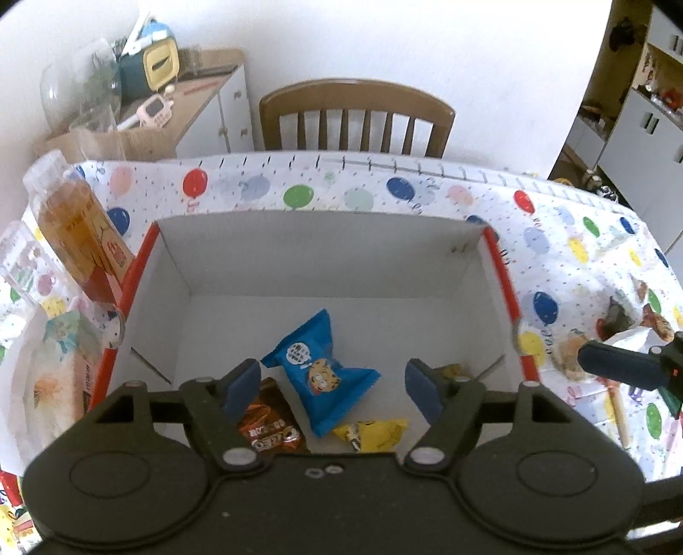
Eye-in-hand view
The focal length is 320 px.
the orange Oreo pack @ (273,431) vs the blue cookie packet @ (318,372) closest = The orange Oreo pack.
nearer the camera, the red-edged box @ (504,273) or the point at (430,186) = The red-edged box @ (504,273).
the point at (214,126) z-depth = 634 mm.
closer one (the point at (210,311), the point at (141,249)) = The point at (141,249).
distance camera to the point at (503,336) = 200 mm.
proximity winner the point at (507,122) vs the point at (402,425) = The point at (402,425).
